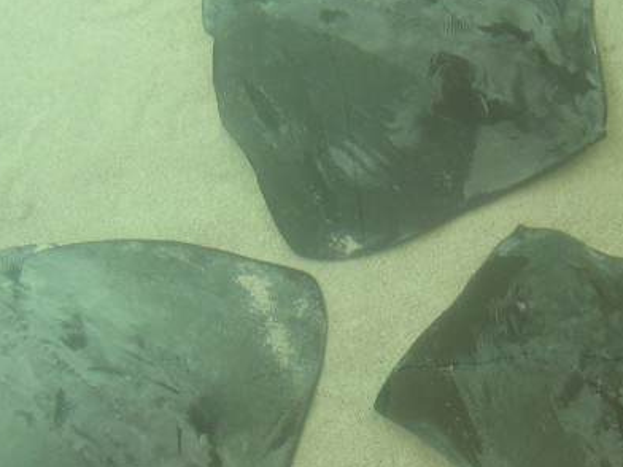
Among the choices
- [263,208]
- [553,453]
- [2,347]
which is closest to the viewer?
[553,453]

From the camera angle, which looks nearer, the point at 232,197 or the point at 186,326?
the point at 186,326

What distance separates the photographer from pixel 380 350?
2986mm

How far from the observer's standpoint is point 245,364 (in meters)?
2.70

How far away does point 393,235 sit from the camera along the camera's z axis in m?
2.98

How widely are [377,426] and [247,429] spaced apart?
572mm

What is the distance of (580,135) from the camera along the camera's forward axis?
2908 mm

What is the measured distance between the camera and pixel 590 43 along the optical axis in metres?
3.17

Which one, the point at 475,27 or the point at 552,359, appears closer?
the point at 552,359

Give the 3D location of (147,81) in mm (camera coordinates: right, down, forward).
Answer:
(-878, -820, 3966)

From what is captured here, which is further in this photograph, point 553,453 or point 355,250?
point 355,250

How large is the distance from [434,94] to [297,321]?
1110mm

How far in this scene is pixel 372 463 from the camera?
2800mm

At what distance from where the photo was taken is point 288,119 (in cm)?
320

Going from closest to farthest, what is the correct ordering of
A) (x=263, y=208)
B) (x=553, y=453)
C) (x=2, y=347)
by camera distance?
1. (x=553, y=453)
2. (x=2, y=347)
3. (x=263, y=208)

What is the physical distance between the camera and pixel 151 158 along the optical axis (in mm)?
3753

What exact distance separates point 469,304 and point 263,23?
1645 millimetres

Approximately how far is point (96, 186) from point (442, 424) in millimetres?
2206

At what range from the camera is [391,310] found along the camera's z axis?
307cm

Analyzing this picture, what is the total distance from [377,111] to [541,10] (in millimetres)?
956

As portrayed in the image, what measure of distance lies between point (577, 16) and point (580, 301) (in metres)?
1.57

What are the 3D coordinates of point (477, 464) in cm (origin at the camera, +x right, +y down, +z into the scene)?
(59, 83, 242)

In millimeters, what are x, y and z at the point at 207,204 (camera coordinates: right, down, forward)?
(-505, -143, 3557)
